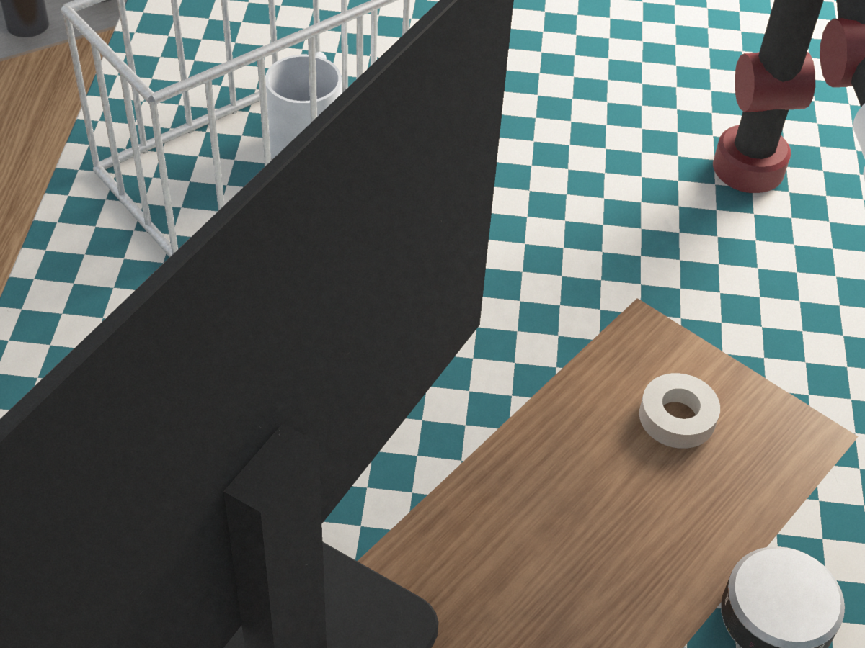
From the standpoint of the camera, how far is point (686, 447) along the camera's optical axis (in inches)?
43.78

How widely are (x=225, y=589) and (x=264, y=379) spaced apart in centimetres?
15.7

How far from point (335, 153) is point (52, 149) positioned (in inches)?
78.46

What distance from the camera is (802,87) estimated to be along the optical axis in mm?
1229

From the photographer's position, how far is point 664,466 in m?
1.100

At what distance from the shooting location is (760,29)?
1.491 meters

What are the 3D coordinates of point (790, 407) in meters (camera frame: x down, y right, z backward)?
(0.071, 0.304, -1.145)

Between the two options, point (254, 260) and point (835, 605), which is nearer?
point (254, 260)

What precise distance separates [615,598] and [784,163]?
19.69 inches

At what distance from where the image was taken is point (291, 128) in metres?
1.265

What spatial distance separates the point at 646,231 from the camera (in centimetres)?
127.7

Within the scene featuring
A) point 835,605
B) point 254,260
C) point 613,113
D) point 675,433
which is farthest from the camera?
point 613,113

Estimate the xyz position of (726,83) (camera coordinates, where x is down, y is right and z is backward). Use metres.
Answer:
(-0.254, 0.311, -1.426)

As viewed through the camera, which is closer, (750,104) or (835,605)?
(835,605)

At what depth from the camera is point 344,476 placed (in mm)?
905

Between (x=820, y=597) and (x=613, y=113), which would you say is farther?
(x=613, y=113)

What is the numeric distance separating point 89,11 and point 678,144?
180.4 cm

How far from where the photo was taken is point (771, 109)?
1.252m

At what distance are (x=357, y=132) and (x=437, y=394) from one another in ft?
1.563

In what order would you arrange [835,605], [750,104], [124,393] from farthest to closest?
[750,104]
[835,605]
[124,393]

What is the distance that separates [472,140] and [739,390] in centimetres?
42.9

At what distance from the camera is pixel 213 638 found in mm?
821

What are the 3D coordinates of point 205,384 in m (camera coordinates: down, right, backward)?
(0.030, -0.112, -0.664)
